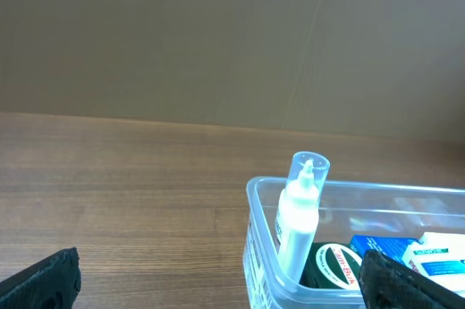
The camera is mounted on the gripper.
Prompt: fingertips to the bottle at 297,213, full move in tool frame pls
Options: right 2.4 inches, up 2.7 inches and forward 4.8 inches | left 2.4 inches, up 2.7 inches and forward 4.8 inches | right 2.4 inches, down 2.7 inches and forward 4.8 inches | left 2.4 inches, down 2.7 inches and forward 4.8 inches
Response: right 2.4 inches, down 2.7 inches and forward 4.8 inches

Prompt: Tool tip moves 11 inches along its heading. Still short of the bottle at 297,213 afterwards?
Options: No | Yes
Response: No

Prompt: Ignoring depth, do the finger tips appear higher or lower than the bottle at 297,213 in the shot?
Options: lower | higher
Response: lower

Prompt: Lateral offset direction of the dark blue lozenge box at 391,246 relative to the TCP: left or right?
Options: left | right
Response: right

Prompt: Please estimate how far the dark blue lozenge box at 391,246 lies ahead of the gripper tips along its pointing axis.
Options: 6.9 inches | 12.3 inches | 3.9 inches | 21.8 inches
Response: 6.9 inches

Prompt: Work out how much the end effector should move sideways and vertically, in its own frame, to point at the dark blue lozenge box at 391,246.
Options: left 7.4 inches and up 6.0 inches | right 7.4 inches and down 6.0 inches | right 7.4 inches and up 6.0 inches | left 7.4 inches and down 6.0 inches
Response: right 7.4 inches and down 6.0 inches

